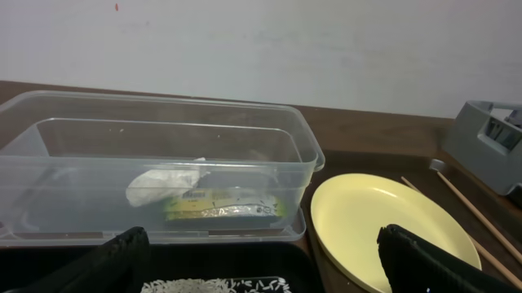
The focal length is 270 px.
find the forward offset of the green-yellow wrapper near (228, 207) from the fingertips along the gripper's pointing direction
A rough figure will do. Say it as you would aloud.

One hundred fifty millimetres

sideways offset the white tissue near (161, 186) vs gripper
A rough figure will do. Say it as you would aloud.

Left ninety-four millimetres

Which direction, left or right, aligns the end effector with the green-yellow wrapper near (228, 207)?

Left

